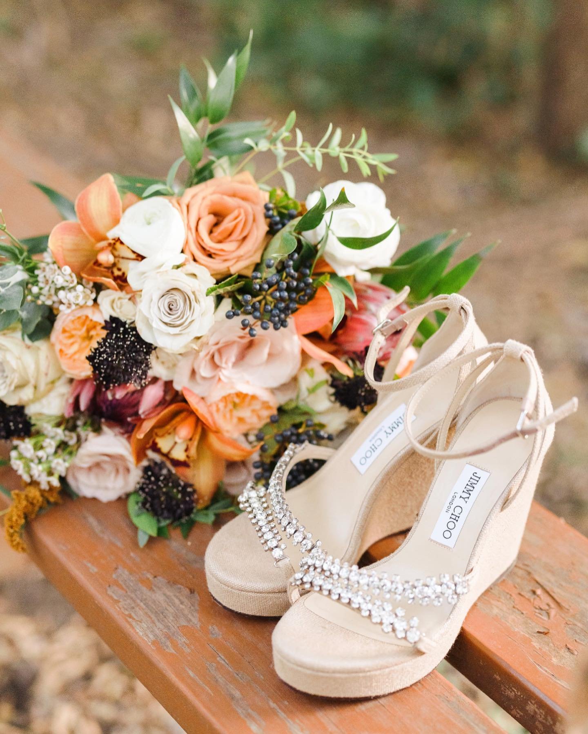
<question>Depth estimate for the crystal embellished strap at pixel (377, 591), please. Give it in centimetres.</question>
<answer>54.8 cm</answer>
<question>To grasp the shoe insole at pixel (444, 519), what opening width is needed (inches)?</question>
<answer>2.8 in</answer>
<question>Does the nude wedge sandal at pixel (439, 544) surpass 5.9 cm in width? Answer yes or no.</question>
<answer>yes</answer>
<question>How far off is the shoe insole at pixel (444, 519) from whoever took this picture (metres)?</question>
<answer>0.592 m</answer>
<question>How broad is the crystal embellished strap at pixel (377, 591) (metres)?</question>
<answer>0.027 m</answer>
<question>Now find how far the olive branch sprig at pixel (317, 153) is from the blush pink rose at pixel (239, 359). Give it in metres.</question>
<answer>0.139 m</answer>
